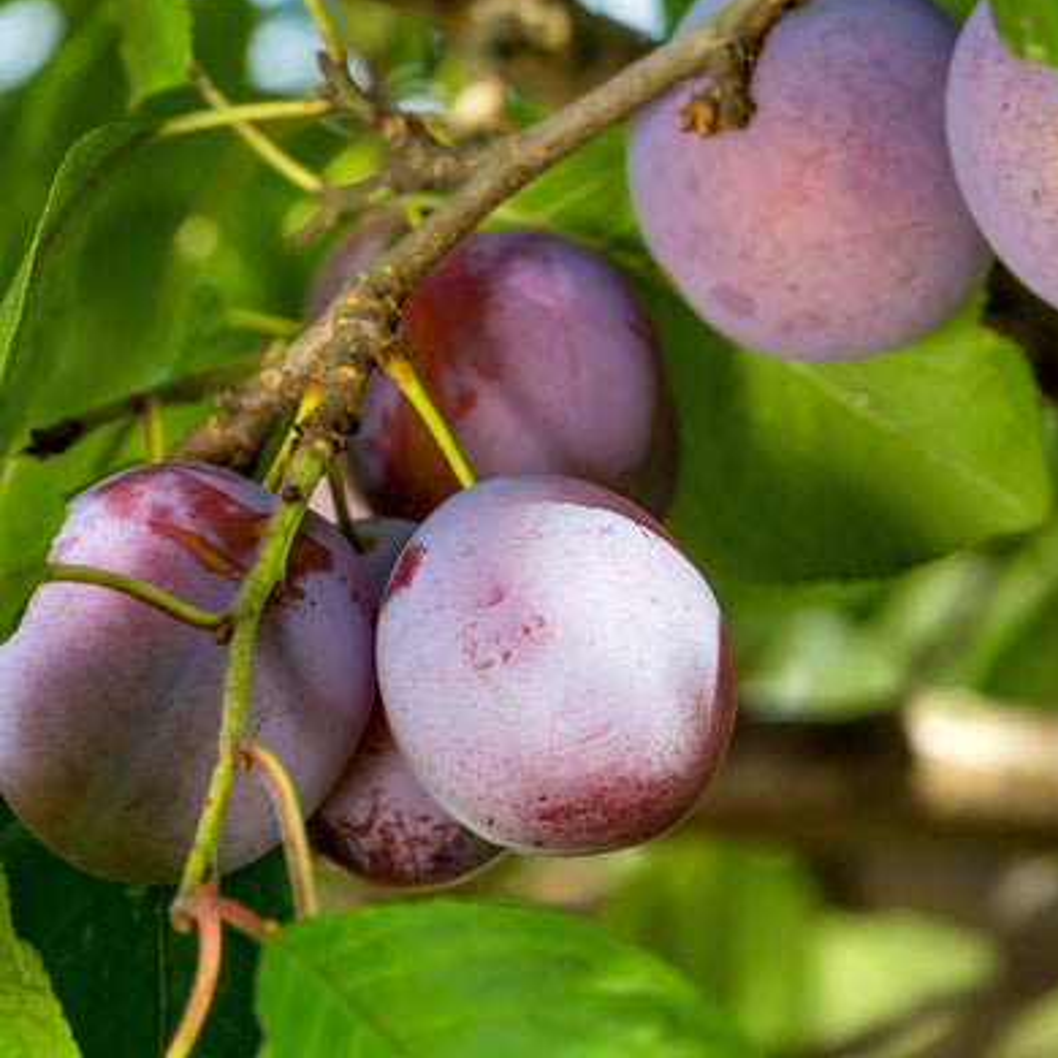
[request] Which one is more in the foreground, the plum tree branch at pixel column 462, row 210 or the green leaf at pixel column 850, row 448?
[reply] The plum tree branch.
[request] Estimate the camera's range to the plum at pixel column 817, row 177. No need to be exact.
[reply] 30 centimeters.
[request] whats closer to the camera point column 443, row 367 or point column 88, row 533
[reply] Point column 88, row 533.
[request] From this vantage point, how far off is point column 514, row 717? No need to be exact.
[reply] 25 centimeters.
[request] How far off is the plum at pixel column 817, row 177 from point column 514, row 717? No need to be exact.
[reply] 8 centimeters.
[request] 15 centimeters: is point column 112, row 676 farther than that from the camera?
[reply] Yes.
